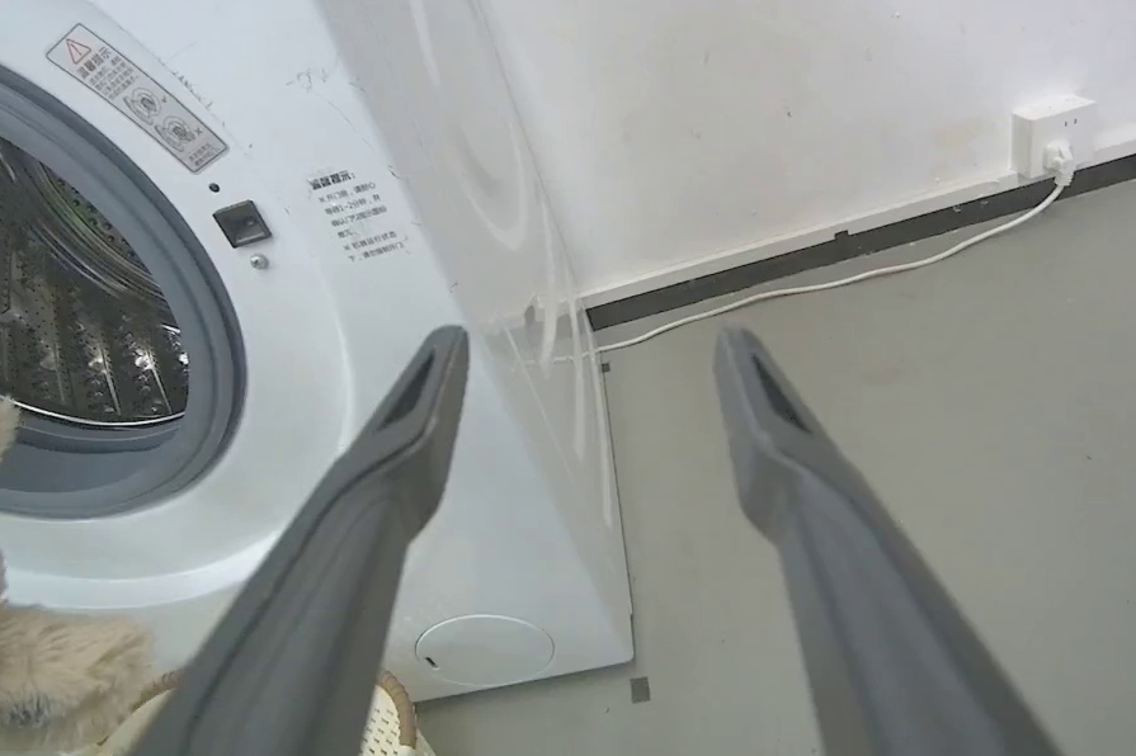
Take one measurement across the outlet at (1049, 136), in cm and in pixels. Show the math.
Actual size ≈ 10.7 cm
Edge pixels: (1012, 136), (1093, 136)
Size in pixels = 1093 − 1012 = 81 px
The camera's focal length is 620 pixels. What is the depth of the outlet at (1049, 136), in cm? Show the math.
Distance from the camera = focal length × actual size / size in pixels = 620 × 10.7 / 81 = 81.9 cm
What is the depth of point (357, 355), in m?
0.348
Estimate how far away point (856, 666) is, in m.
0.063
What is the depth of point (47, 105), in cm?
29.5
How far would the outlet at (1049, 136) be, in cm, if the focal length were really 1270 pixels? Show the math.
Distance from the camera = focal length × actual size / size in pixels = 1270 × 10.7 / 81 = 167.8 cm
